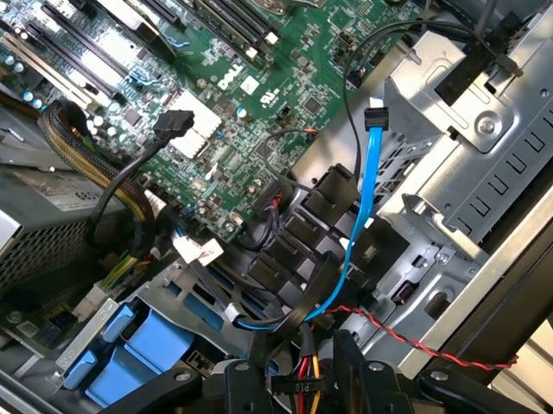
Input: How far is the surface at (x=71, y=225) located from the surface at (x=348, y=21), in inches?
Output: Roughly 11.0in.
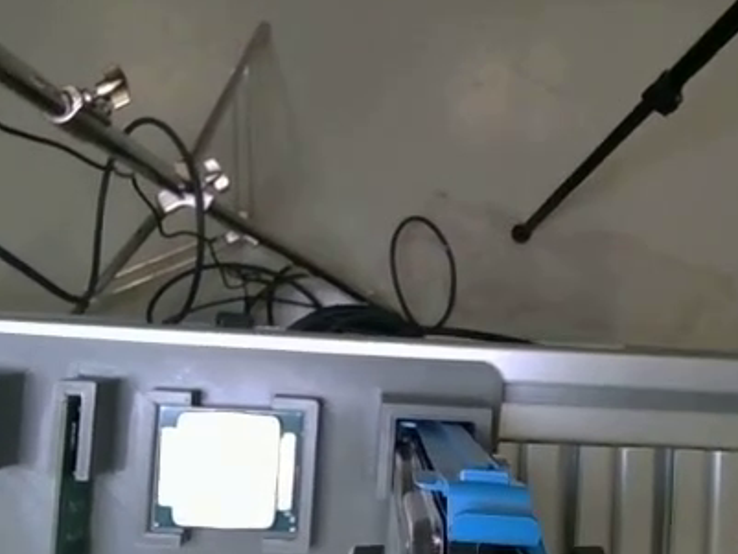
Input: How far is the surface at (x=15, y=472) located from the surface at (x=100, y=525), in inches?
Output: Roughly 1.5in.
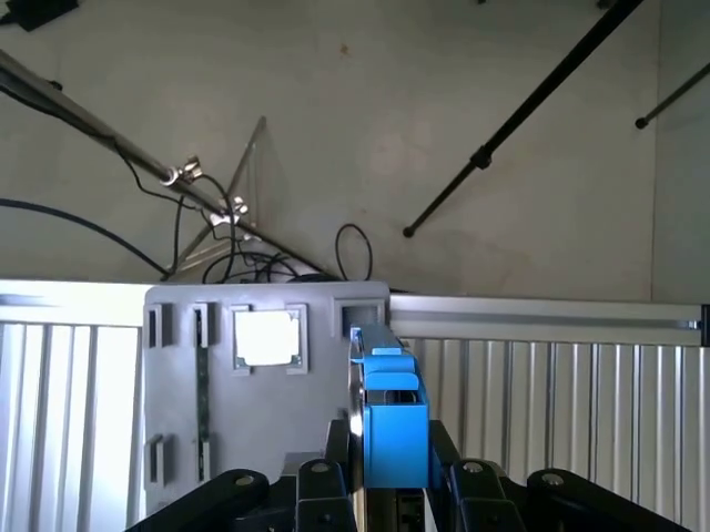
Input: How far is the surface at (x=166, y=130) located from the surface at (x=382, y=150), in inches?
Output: Roughly 24.3in.
